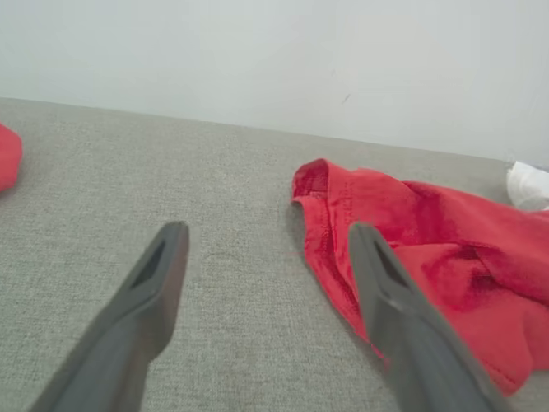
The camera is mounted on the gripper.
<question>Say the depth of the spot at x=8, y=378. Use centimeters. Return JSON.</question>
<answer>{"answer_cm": 17.1}</answer>
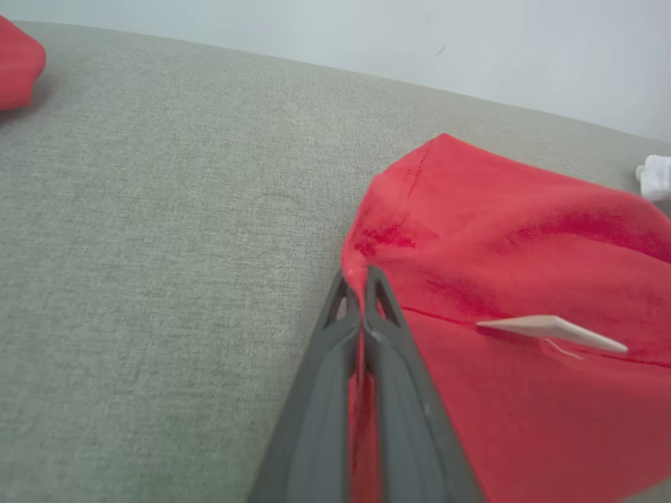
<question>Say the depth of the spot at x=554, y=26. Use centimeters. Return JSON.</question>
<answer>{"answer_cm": 47.9}</answer>
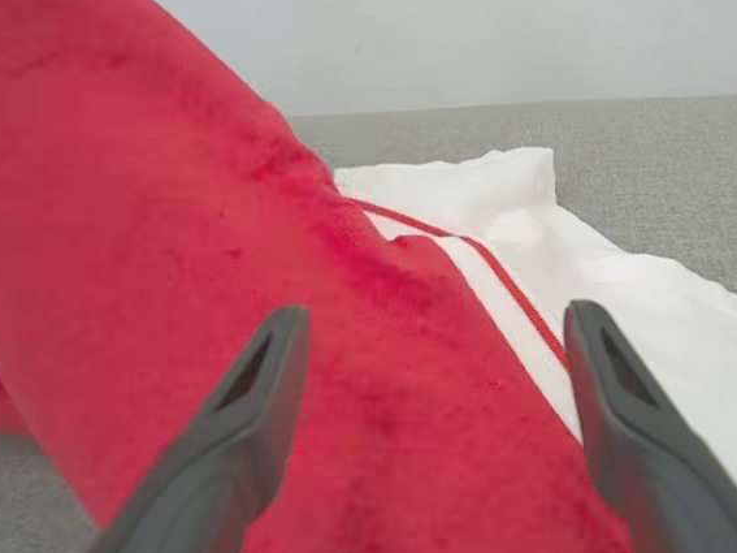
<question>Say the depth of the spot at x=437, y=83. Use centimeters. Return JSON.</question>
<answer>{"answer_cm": 60.6}</answer>
